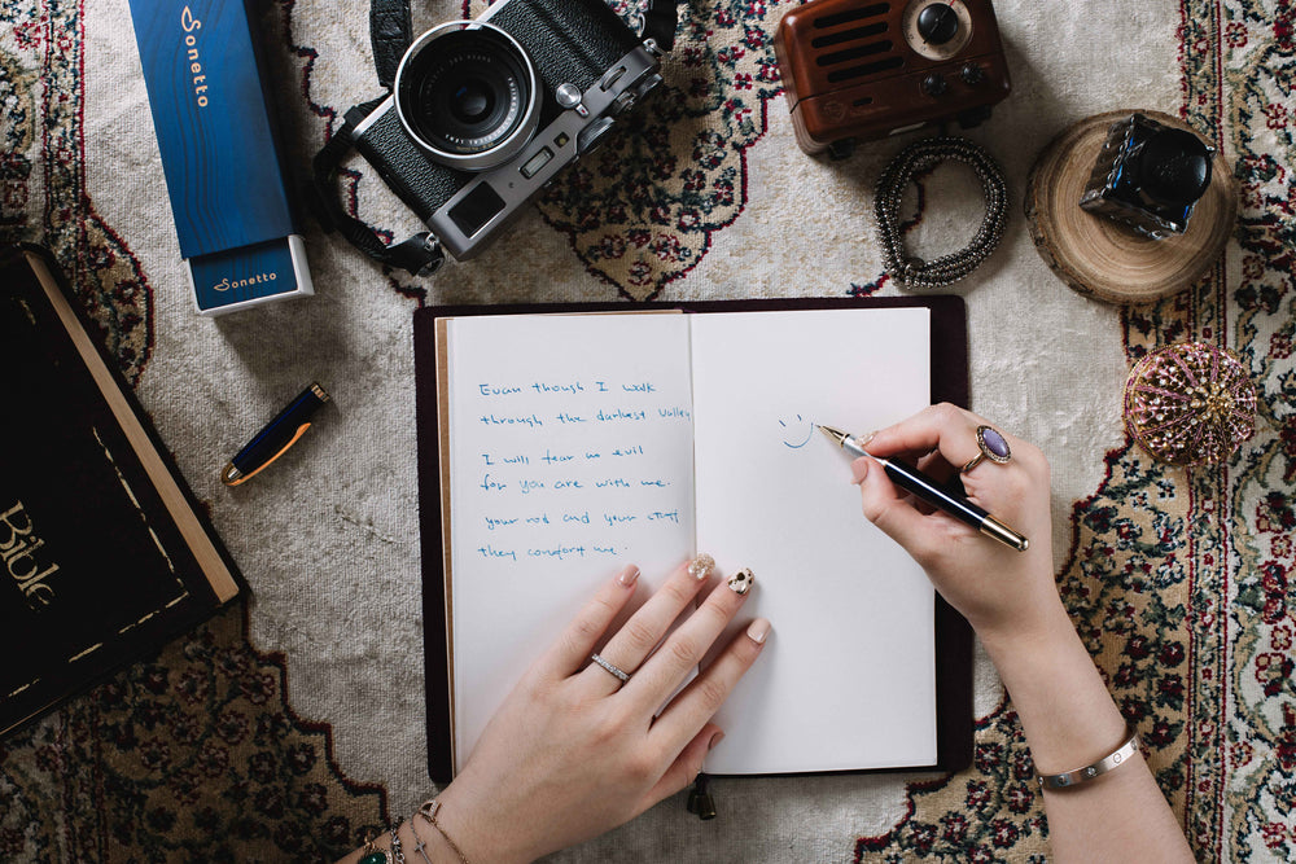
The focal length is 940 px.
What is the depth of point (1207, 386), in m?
0.437
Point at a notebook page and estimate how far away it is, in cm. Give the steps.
Location: (815, 538)
Edges: (792, 312), (839, 767)
Apparent size = √((839 - 792)² + (767 - 312)²) = 457 px
Physical size ≈ 21.7 cm
Depth = focal length · physical size / apparent size = 940 · 21.7 / 457 = 44.6 cm
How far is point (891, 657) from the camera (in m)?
0.453
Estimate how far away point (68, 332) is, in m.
0.448
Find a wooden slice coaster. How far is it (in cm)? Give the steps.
Location: (1111, 241)
Edges: (1028, 187), (1215, 259)
Apparent size = √((1215 - 1028)² + (259 - 187)²) = 200 px
Physical size ≈ 9.3 cm
Depth = focal length · physical size / apparent size = 940 · 9.3 / 200 = 43.7 cm
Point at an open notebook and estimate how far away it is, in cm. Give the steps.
Location: (673, 492)
Edges: (420, 411), (964, 640)
Apparent size = √((964 - 420)² + (640 - 411)²) = 590 px
Physical size ≈ 28.0 cm
Depth = focal length · physical size / apparent size = 940 · 28.0 / 590 = 44.6 cm
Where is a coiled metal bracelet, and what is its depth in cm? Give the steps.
Location: (892, 201)
Edges: (914, 286), (960, 139)
Apparent size = √((960 - 914)² + (286 - 139)²) = 154 px
Physical size ≈ 7.3 cm
Depth = focal length · physical size / apparent size = 940 · 7.3 / 154 = 44.6 cm
